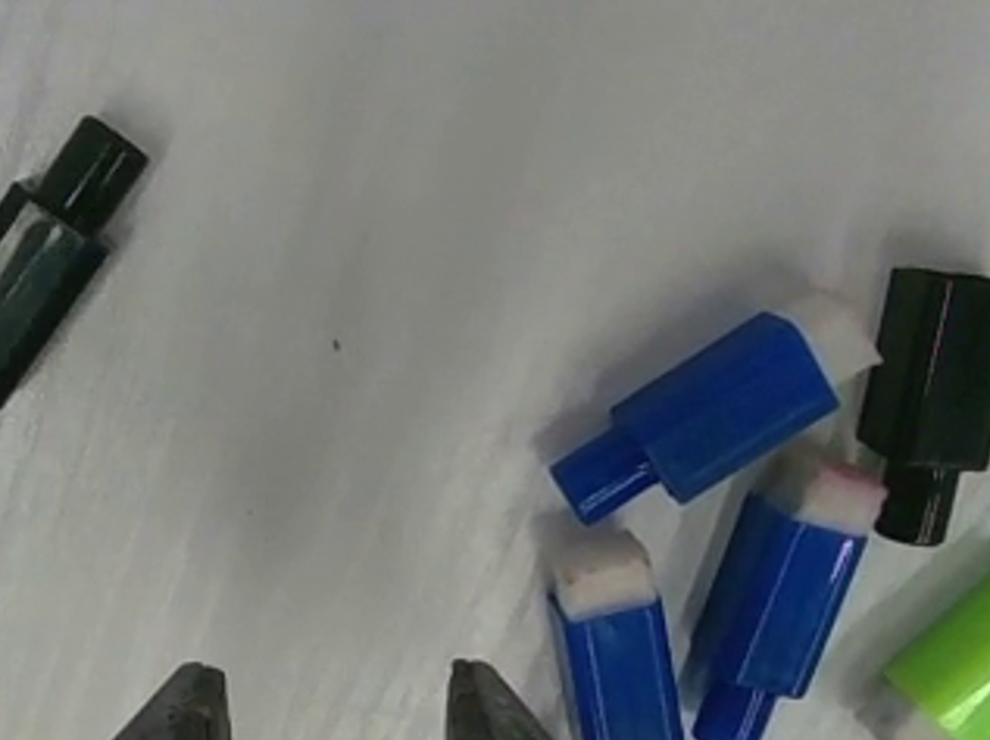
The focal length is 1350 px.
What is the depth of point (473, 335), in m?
0.166
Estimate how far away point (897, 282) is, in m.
0.165
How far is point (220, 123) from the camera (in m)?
0.156
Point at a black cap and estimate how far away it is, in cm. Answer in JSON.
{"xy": [950, 313], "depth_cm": 15.9}
